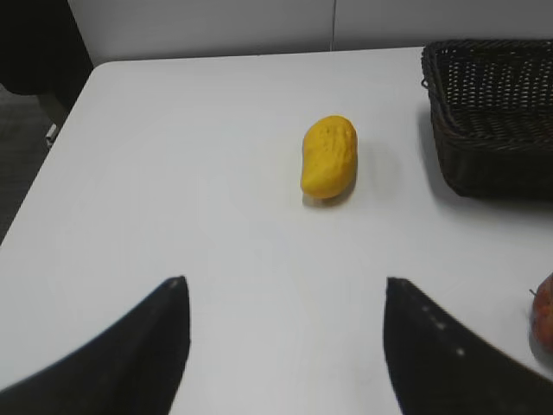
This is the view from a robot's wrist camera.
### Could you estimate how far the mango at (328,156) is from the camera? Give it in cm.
About 44 cm

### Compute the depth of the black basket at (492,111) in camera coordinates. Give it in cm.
About 54 cm

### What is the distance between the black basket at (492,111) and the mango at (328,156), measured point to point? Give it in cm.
About 24 cm

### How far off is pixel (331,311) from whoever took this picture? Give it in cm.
About 38 cm

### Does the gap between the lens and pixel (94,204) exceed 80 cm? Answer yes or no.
No

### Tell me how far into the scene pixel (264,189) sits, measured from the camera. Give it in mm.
About 483 mm

